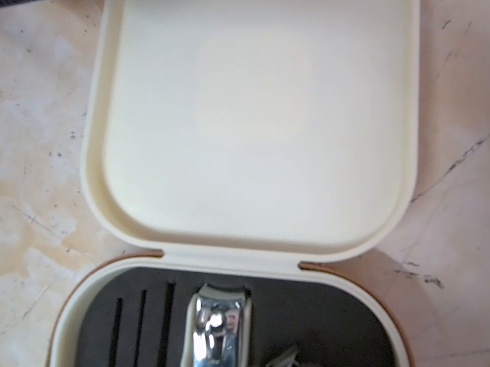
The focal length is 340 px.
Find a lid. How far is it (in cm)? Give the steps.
Position in the image: (253, 114)
Edge pixels: (92, 85), (417, 94)
Size in pixels = √((417 − 92)² + (94 − 85)²) = 325 px
True size ≈ 11.6 cm
Distance = focal length × true size ÷ size in pixels = 340 × 11.6 ÷ 325 = 12.1 cm
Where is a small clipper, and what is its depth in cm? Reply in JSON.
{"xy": [220, 309], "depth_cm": 10.0}
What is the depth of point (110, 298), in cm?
10.7
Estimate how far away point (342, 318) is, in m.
0.099
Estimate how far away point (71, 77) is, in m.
0.129
